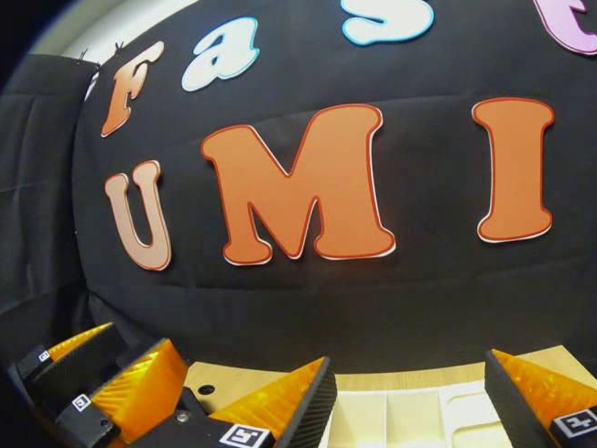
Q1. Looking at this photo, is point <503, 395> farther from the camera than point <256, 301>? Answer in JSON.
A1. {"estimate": false}

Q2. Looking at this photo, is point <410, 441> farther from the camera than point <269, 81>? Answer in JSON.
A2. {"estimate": false}

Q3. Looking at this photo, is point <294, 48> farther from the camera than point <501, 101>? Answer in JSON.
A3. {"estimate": true}

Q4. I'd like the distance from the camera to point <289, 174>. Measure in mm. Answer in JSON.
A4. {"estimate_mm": 530}

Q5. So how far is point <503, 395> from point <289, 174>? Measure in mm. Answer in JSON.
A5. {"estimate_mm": 495}

